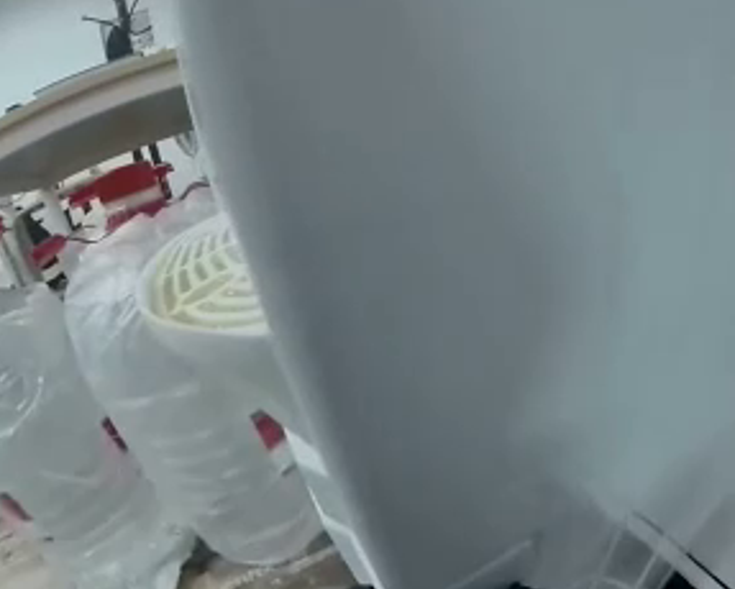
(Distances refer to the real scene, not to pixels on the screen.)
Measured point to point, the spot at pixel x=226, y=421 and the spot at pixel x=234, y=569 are 25.8 cm apart.
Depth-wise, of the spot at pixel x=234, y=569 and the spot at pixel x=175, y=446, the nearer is the spot at pixel x=175, y=446.
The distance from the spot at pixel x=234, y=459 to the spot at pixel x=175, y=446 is 6.5 cm.
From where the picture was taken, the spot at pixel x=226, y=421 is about 38.6 cm away.
